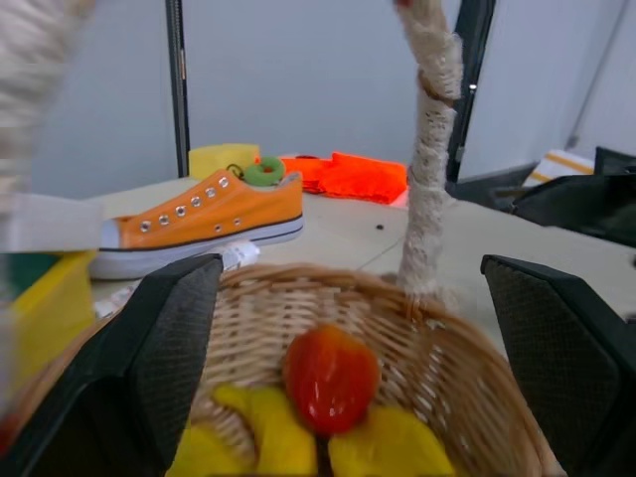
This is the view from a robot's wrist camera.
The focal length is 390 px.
Would you say the surface at (520, 270) is behind the surface at (595, 439), depth-wise, from the camera's view?
a: Yes
b: No
a: Yes
in the picture how much farther away the surface at (207, 42) is than the surface at (546, 410)
a: 353.8 centimeters
b: 80.3 centimeters
c: 168.5 centimeters
b: 80.3 centimeters
Give the depth of the surface at (142, 135) relative to the camera.
a: 348.8 centimeters
b: 170.9 centimeters
c: 83.7 centimeters
d: 711.8 centimeters
c: 83.7 centimeters
how far away is the surface at (519, 290) from the camera in this shot
a: 4.9 centimeters
b: 8.5 centimeters
b: 8.5 centimeters
What's the depth to the surface at (547, 329)?
a: 3.5 centimeters
b: 16.1 centimeters
c: 34.5 centimeters
d: 7.5 centimeters
d: 7.5 centimeters
Taking depth into account, what's the distance between the surface at (547, 329) and the surface at (520, 270)? (in centimetres)
1.5 centimeters
How far off is the surface at (207, 42) from the surface at (519, 290)?
a: 199.0 centimeters
b: 46.6 centimeters
c: 96.2 centimeters
c: 96.2 centimeters
